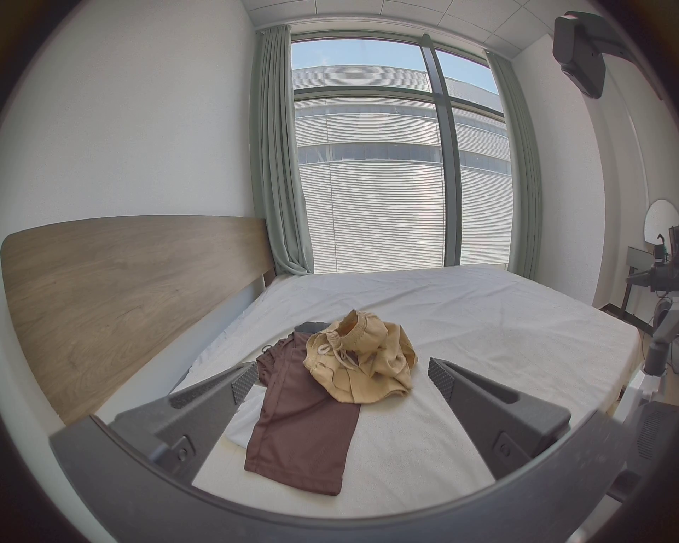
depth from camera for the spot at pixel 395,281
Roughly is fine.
About 121 centimeters
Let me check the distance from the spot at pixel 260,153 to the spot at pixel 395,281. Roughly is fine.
About 137 centimeters
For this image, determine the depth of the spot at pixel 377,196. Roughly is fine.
About 147 centimeters
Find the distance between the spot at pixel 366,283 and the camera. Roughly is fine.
About 119 centimeters
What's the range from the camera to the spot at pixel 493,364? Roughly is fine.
About 40 centimeters
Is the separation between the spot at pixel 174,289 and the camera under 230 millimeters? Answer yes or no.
No
